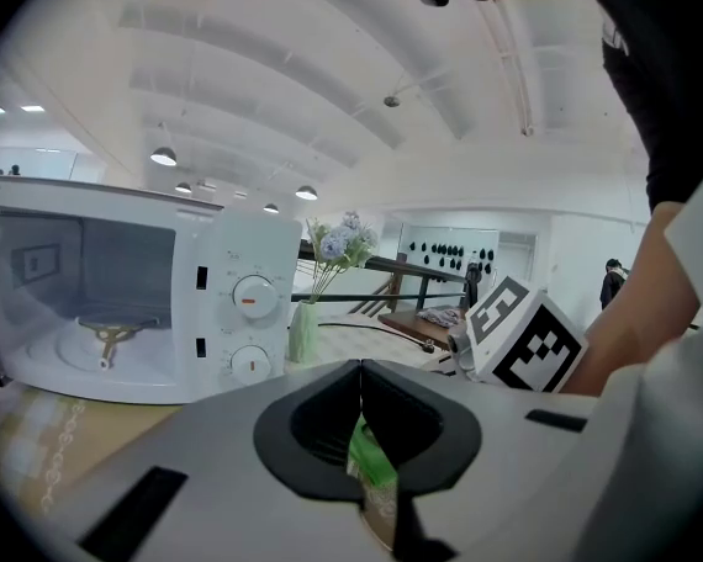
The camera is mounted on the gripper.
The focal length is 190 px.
3D dist the point at (222, 307) to the point at (418, 133) - 413.8 centimetres
the point at (233, 123) z distance from camera - 274.1 centimetres
depth to the point at (418, 133) - 284.5 centimetres
the point at (239, 238)-to-point at (253, 150) depth gap - 349.0 centimetres
further back: the point at (190, 212) or the point at (391, 329) - the point at (391, 329)
the point at (222, 307) camera depth - 15.7 centimetres
Euclidean distance the point at (391, 329) to the point at (253, 150) - 510.4 centimetres
point-to-point distance the point at (239, 238)–the point at (233, 123) - 469.5 centimetres
